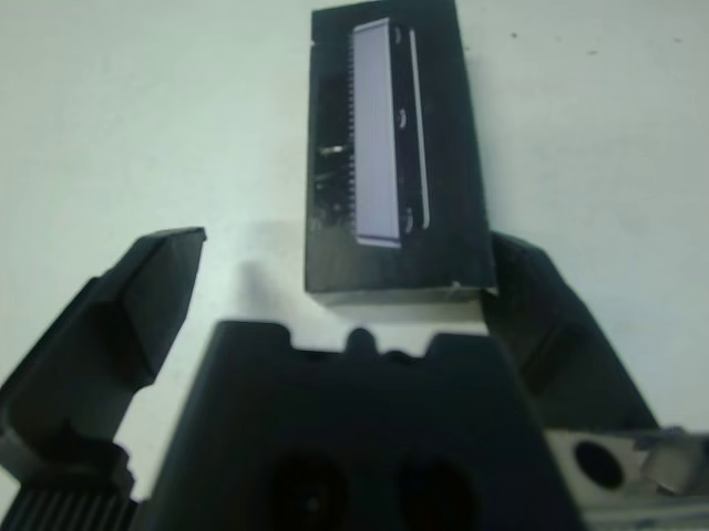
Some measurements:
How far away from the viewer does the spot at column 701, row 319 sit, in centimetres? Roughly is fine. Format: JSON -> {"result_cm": 10}
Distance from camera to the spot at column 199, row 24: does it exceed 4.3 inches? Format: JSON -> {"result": true}
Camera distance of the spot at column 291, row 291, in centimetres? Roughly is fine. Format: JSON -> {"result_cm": 13}
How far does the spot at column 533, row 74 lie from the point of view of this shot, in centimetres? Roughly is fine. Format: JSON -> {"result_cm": 13}
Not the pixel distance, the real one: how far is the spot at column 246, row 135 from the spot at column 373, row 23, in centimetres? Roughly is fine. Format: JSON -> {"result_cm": 7}
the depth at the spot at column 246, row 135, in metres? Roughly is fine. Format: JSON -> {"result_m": 0.16}
